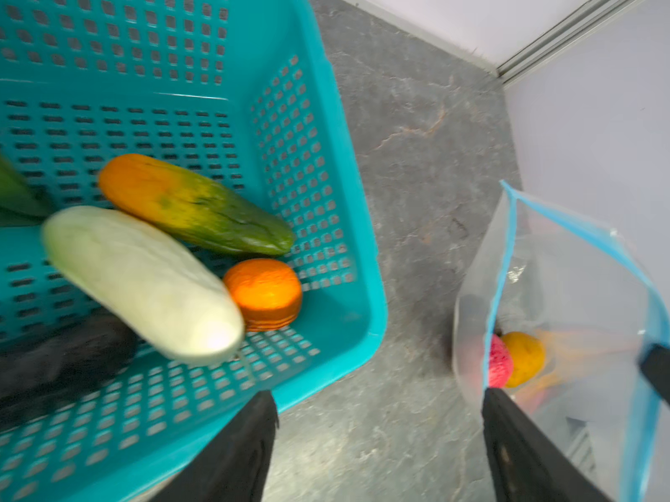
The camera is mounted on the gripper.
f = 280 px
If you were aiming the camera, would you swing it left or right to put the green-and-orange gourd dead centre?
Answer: Left
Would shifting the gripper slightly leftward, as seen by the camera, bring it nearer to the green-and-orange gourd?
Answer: Yes
